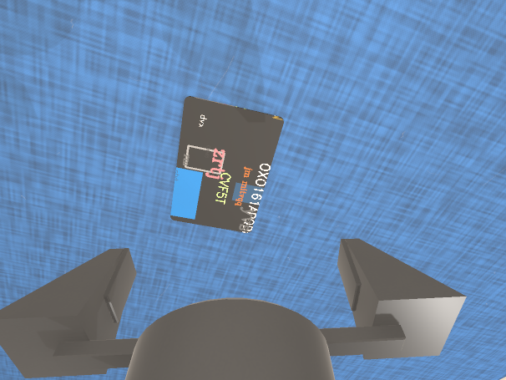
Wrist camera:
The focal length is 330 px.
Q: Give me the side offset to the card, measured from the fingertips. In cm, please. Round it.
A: Left by 1cm
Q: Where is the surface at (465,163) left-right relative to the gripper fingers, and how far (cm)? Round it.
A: Right by 14cm
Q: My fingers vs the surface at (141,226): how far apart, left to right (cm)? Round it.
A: Left by 7cm
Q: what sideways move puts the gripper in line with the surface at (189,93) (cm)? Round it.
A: Left by 2cm
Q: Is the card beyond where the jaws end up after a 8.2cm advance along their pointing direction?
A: No
